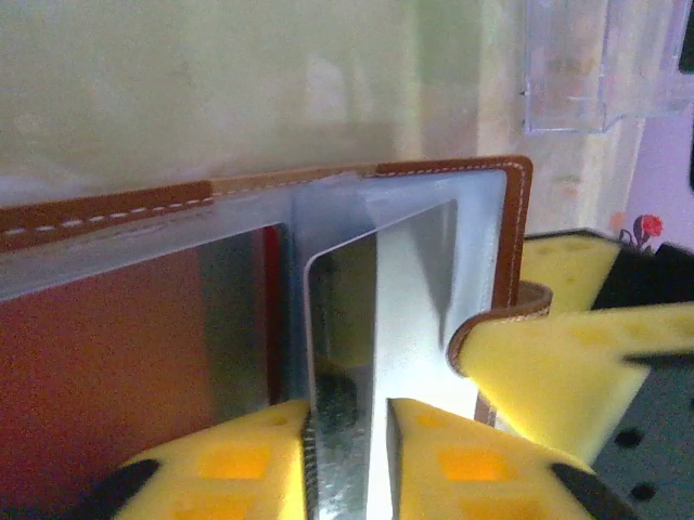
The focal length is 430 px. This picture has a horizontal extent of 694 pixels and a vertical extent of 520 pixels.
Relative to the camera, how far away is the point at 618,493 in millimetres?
102

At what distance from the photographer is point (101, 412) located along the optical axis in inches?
2.67

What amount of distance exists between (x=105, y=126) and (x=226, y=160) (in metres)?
0.021

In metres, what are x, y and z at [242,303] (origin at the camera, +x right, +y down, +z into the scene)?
(-0.021, 0.009, 0.085)

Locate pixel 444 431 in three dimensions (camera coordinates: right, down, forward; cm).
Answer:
(1.7, 3.0, 7.4)

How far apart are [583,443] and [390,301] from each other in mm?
55

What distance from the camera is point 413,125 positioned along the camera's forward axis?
0.121 metres

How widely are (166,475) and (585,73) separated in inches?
10.23

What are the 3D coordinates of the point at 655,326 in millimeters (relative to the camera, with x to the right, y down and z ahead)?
(76, 17, 105)

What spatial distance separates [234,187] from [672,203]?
25.68 inches

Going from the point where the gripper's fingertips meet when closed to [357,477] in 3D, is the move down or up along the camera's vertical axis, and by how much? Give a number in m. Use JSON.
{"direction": "down", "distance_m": 0.026}

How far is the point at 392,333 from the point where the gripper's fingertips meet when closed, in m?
0.021

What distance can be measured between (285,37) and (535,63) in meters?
0.142

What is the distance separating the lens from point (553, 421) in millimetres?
102

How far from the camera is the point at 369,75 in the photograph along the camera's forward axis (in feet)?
0.335

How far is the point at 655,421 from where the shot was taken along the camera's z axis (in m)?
0.095

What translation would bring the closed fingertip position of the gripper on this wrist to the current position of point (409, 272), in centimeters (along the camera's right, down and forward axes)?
(1.5, -2.7, 1.3)

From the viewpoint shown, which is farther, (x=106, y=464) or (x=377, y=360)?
(x=377, y=360)

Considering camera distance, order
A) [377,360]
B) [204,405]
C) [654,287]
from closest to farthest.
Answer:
[204,405]
[377,360]
[654,287]

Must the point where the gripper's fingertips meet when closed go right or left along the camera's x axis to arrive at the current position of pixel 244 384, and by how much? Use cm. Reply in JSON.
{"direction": "left", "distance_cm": 2.3}

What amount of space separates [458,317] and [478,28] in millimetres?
94

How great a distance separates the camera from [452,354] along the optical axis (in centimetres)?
12.1

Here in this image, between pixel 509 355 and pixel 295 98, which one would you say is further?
pixel 509 355

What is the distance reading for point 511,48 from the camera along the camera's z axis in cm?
16.1

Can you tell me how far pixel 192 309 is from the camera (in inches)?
3.02

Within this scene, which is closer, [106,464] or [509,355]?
[106,464]

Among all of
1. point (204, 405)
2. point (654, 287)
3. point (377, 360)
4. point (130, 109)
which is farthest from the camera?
point (654, 287)
